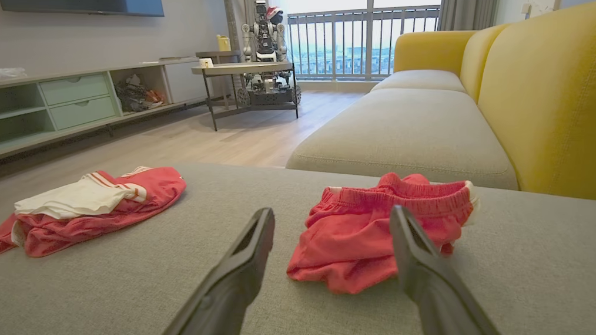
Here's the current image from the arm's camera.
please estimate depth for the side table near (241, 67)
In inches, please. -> 88.2 in
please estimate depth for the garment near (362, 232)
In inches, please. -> 9.5 in
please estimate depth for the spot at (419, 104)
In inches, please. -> 44.2 in
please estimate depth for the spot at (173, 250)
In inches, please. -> 13.7 in
